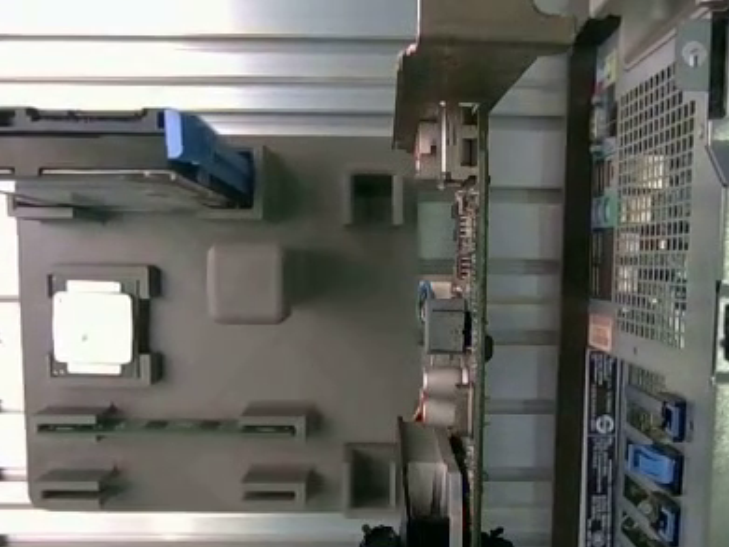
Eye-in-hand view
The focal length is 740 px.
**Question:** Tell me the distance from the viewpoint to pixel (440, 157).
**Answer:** 143 mm

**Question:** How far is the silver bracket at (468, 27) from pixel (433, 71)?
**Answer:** 15 mm

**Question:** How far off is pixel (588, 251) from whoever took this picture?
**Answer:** 392 mm

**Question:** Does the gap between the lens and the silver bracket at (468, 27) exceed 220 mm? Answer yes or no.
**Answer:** No

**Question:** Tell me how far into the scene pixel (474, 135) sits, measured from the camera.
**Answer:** 138 mm

